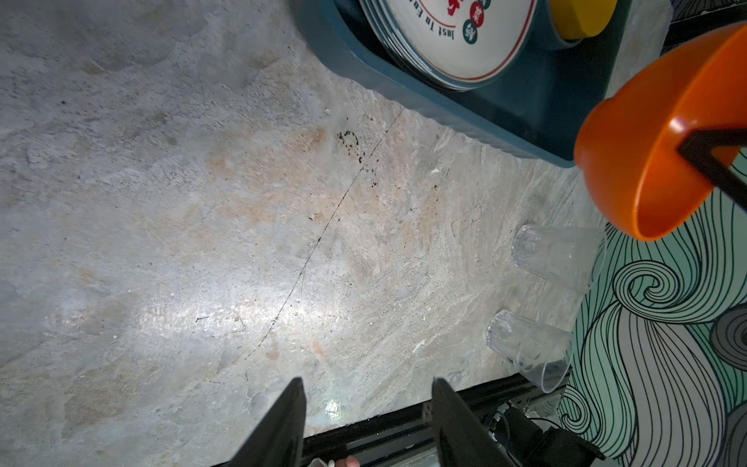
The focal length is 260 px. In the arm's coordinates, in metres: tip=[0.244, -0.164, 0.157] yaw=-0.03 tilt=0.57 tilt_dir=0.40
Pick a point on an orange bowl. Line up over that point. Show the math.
Orange bowl: at (673, 98)
Going straight down, the gripper lands at: (273, 266)
Offset right in the picture: about 0.178 m
Offset up in the picture: about 0.107 m
Picture right, in the arm's axes = (cos(yaw), sin(yaw)) = (cos(-0.03), sin(-0.03)) = (1.000, -0.030)
Picture up, in the arm's axes = (-sin(yaw), cos(yaw)) = (0.030, 1.000)
Move = offset right * picture right + offset up * picture up = 0.178 * (1.000, -0.030) + 0.107 * (0.030, 1.000) = (0.181, 0.102) m
New position = tip + move = (0.244, -0.164) + (0.181, 0.102) = (0.425, -0.062) m
Distance to move = sqrt(0.181^2 + 0.102^2) = 0.208 m
Already lined up (within 0.02 m)? 0.208 >= 0.02, so no
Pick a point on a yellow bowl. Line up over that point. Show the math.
Yellow bowl: at (579, 16)
Going straight down, the gripper lands at: (273, 266)
Offset right in the picture: about 0.286 m
Offset up in the picture: about 0.207 m
Picture right, in the arm's axes = (cos(yaw), sin(yaw)) = (cos(-0.03), sin(-0.03)) = (1.000, -0.030)
Picture up, in the arm's axes = (-sin(yaw), cos(yaw)) = (0.030, 1.000)
Move = offset right * picture right + offset up * picture up = 0.286 * (1.000, -0.030) + 0.207 * (0.030, 1.000) = (0.292, 0.198) m
New position = tip + move = (0.244, -0.164) + (0.292, 0.198) = (0.536, 0.034) m
Distance to move = sqrt(0.292^2 + 0.198^2) = 0.353 m
Already lined up (within 0.02 m)? 0.353 >= 0.02, so no
